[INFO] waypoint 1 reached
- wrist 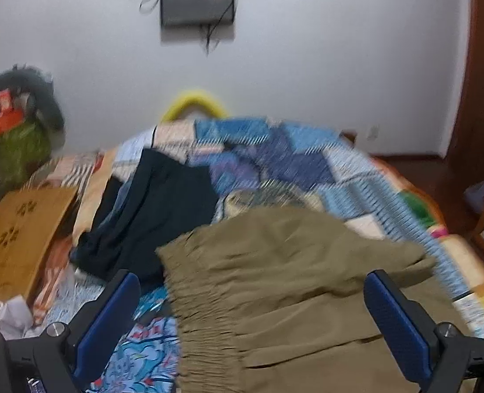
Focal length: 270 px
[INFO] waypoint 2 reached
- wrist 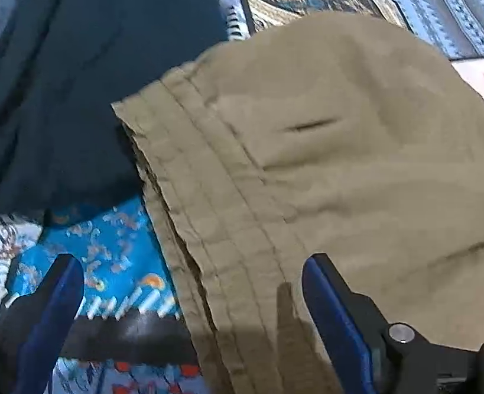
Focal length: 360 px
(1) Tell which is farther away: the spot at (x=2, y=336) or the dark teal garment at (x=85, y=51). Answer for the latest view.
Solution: the dark teal garment at (x=85, y=51)
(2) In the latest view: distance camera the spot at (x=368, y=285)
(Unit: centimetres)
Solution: 15.4 centimeters, roughly.
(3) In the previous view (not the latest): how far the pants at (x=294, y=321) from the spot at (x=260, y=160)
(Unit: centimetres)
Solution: I get 54.8 centimeters.
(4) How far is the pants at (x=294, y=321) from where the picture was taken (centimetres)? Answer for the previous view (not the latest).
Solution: I'd estimate 24.7 centimeters.
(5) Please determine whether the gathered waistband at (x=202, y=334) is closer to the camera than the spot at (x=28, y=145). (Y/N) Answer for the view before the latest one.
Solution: Y
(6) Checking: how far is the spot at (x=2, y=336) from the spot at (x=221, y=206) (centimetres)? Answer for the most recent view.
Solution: About 11.9 centimeters, straight-line.
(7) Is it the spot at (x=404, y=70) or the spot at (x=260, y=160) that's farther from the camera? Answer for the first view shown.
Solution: The spot at (x=404, y=70), I'd say.
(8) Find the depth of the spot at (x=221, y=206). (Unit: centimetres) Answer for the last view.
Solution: It's about 17.0 centimeters away.
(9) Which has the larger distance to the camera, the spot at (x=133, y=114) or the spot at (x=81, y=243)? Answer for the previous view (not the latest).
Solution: Farther: the spot at (x=133, y=114)
